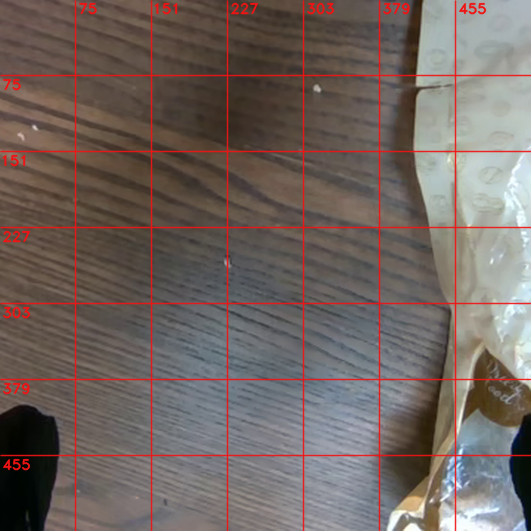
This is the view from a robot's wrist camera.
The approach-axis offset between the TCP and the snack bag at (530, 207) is 0.042 meters.
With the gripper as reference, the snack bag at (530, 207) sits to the right.
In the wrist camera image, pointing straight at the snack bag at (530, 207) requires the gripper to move up.
